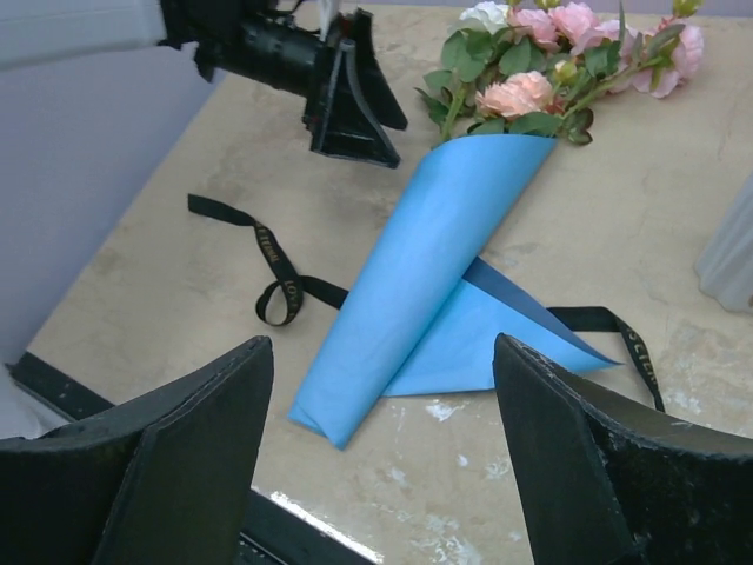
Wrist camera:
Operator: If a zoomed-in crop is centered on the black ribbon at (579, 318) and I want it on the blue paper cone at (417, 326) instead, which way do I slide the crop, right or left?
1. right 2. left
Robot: 2
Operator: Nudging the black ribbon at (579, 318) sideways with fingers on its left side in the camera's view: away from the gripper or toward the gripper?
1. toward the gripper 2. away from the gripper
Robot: 2
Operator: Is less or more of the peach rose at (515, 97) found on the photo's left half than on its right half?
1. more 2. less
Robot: 2
